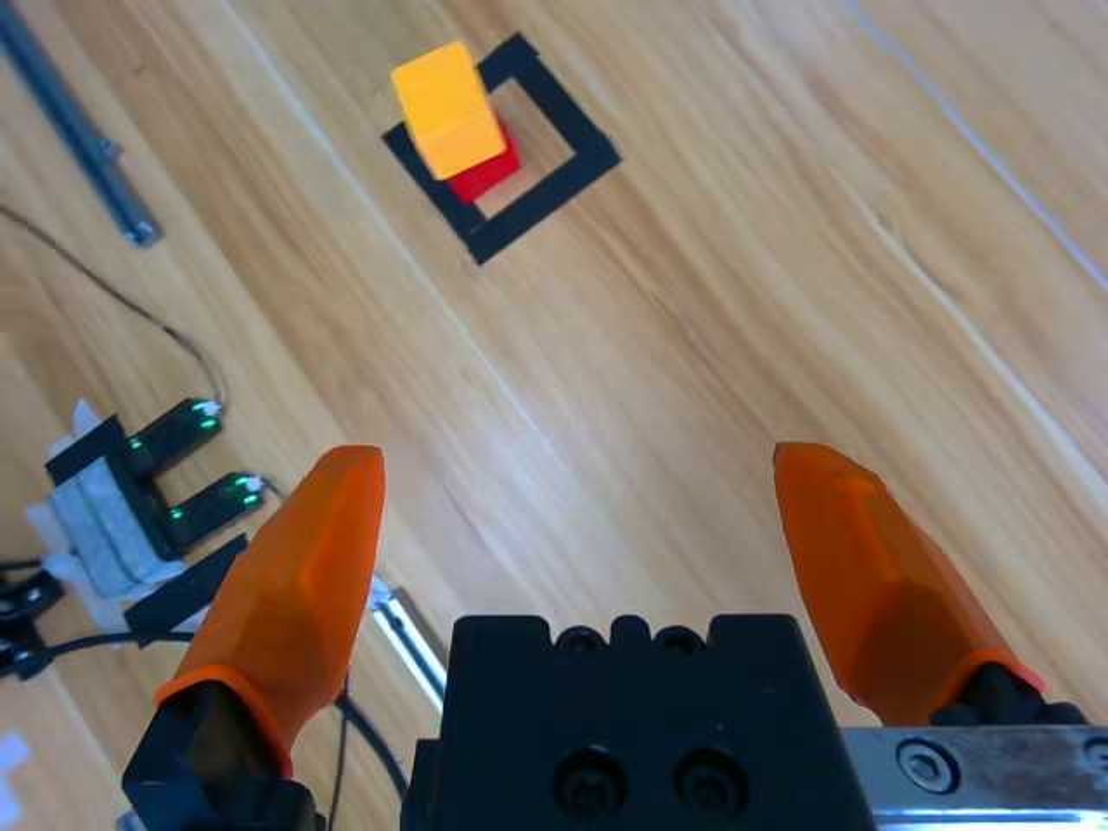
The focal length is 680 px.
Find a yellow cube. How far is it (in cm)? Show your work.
Pixel: (456, 134)
Opposite edges: (409, 129), (486, 93)
Size in pixels = sqrt((486 - 409)**2 + (129 - 93)**2) = 85 px
Physical size ~ 3.9 cm
Distance from the camera = focal length * physical size / size in pixels = 680 * 3.9 / 85 = 31.2 cm
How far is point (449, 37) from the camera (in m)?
0.402
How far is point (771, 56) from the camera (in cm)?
38.0
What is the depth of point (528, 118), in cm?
39.2
